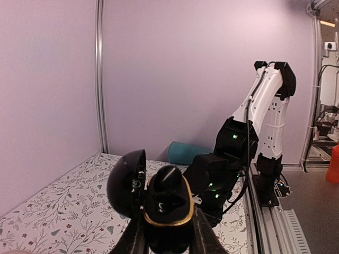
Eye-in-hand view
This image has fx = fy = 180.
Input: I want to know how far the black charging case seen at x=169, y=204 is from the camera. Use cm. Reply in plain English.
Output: The distance between the lens and the black charging case seen at x=169, y=204 is 7.9 cm.
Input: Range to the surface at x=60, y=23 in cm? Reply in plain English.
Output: The range from the camera to the surface at x=60, y=23 is 56.6 cm.
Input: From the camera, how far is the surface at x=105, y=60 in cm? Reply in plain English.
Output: Looking through the camera, the surface at x=105, y=60 is about 84.1 cm away.
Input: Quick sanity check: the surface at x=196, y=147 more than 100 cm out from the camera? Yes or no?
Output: no
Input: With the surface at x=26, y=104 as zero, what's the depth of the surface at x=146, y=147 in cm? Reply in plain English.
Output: The depth of the surface at x=146, y=147 minus the depth of the surface at x=26, y=104 comes out to 41.0 cm.
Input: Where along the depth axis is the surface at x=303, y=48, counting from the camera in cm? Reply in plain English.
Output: The depth of the surface at x=303, y=48 is 57.9 cm.
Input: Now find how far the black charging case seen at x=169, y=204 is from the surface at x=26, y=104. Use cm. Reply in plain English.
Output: A string stretched from the surface at x=26, y=104 to the black charging case seen at x=169, y=204 would measure 64.1 cm.
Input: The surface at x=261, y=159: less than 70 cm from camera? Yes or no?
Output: yes
